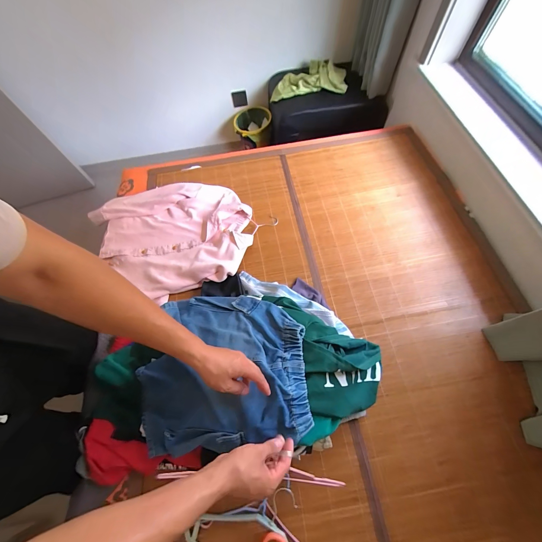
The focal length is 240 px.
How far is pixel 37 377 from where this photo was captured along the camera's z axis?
1.826ft

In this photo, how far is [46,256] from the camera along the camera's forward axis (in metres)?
0.287

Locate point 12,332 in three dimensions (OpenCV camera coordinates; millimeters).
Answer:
(-513, 122, 478)

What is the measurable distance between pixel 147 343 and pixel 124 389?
401 millimetres

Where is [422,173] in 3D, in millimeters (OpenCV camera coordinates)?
(660, -425, 1051)

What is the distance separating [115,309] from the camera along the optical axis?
13.37 inches

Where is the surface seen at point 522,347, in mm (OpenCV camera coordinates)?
(681, 206, 652)

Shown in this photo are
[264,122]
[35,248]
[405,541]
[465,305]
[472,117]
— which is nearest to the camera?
[35,248]

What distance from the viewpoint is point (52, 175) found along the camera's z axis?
1.446 m

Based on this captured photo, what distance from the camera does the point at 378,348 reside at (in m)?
0.681

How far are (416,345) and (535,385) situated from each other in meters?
0.287

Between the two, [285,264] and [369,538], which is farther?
[285,264]

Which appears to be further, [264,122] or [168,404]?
[264,122]

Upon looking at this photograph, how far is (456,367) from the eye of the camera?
2.278 feet

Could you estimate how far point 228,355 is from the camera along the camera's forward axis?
45.0 cm

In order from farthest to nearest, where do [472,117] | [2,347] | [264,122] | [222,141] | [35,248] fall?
[222,141], [264,122], [472,117], [2,347], [35,248]

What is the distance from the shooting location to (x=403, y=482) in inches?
23.28

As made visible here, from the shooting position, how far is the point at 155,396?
592 millimetres

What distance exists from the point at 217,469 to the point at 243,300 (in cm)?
36.7

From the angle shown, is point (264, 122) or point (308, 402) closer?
point (308, 402)

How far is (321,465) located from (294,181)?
3.204 ft

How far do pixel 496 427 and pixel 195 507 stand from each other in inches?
29.90

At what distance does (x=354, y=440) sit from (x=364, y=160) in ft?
3.472
